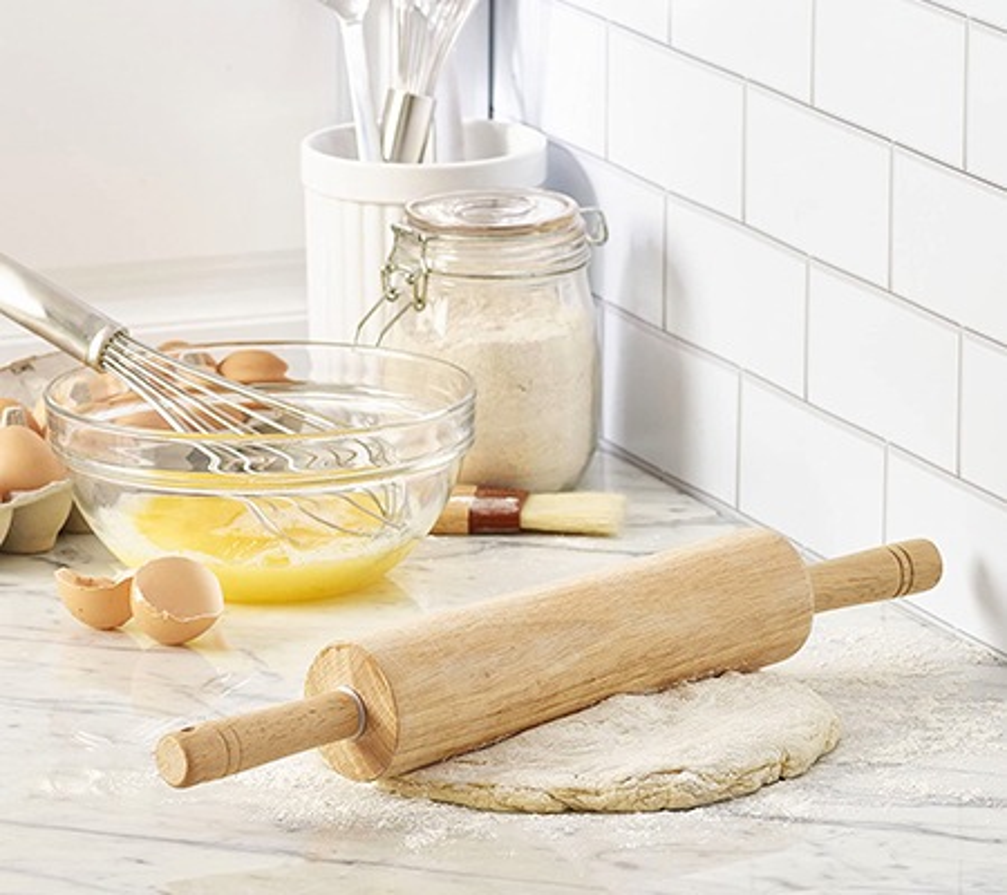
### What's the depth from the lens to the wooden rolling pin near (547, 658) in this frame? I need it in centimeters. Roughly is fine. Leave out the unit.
172

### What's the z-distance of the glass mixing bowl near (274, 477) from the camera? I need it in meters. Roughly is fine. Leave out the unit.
1.89

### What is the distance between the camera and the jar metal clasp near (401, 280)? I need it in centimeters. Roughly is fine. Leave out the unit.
210

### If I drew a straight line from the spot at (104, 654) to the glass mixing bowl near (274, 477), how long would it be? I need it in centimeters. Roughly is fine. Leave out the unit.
13

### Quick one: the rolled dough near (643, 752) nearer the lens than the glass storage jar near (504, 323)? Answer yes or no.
yes

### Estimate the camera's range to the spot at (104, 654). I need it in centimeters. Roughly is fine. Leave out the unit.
187

